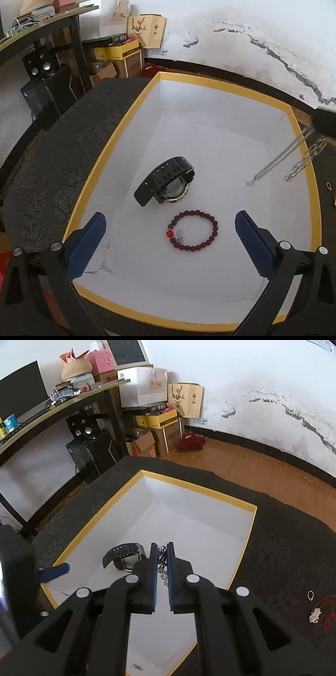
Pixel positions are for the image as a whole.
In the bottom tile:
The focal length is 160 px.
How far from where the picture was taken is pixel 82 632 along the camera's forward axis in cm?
4.3

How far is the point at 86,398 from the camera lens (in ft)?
1.838

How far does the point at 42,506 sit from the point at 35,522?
15.4 centimetres

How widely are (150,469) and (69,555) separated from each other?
374mm

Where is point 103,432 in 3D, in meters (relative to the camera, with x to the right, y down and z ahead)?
(-0.431, -0.510, 0.920)

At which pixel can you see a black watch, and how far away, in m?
(122, 553), 0.256 m

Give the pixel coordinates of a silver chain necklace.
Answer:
[163,571]

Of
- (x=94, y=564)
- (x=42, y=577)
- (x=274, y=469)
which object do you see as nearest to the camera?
(x=42, y=577)

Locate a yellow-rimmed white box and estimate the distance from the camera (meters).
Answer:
(197, 492), 0.282 meters

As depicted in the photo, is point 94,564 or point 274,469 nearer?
point 94,564

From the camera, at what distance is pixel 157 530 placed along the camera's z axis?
0.350m

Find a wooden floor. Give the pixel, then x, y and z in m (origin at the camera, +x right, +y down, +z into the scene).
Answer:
(265,469), at (0.817, -0.324, 1.123)

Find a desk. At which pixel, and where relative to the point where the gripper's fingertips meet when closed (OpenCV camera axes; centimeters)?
(67,403), offset (-43.5, -50.6, 35.2)

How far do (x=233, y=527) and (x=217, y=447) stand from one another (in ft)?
4.278

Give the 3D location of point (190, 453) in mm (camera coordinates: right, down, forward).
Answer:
(209, -496, 1365)

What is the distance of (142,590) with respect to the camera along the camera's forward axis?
75mm

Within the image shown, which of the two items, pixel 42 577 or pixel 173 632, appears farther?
pixel 173 632

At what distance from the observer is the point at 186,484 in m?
0.284

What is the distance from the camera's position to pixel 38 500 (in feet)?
3.264

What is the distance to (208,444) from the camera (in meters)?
1.440

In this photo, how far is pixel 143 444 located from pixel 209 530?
98.1cm

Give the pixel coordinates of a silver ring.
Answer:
[310,595]

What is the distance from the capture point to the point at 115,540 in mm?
329
